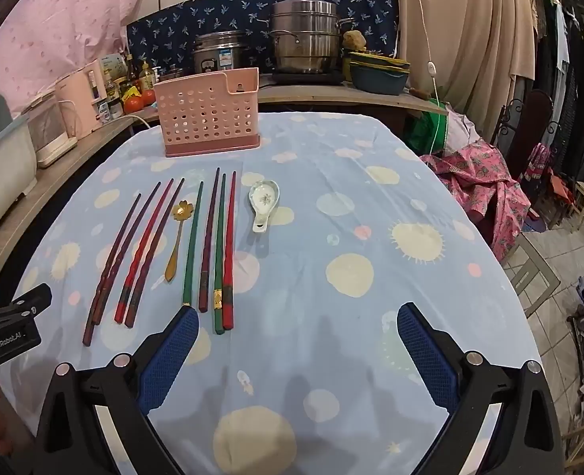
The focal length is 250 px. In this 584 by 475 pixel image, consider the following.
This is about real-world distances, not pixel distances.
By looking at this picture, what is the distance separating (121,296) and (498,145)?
1372 millimetres

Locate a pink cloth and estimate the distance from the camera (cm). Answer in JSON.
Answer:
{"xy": [476, 178], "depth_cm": 70.2}

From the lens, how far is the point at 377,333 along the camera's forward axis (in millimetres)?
177

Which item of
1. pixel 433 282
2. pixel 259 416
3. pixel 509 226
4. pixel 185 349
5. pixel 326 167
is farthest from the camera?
pixel 509 226

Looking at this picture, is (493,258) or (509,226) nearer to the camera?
(493,258)

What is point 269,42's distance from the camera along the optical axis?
0.961 m

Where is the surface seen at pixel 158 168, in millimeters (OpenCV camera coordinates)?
(-232, -120, 374)

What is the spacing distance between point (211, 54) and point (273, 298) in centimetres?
100.5

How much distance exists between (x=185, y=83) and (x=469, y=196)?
0.909 meters

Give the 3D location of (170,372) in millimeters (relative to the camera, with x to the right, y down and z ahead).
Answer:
(-48, 52, 77)

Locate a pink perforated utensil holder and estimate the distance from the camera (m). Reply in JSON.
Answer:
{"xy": [208, 111], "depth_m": 0.364}

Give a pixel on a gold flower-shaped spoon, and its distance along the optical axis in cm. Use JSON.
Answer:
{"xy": [178, 234], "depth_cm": 26.1}

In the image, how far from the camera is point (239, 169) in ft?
1.173

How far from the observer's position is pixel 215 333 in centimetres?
18.0

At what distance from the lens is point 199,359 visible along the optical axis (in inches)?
6.39

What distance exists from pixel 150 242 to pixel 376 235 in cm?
25.4

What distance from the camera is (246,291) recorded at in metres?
0.209

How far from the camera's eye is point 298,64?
0.756 m

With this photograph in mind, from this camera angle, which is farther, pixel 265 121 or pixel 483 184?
pixel 483 184

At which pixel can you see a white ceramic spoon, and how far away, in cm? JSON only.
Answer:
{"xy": [263, 202], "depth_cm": 29.4}

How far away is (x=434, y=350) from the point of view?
0.073m
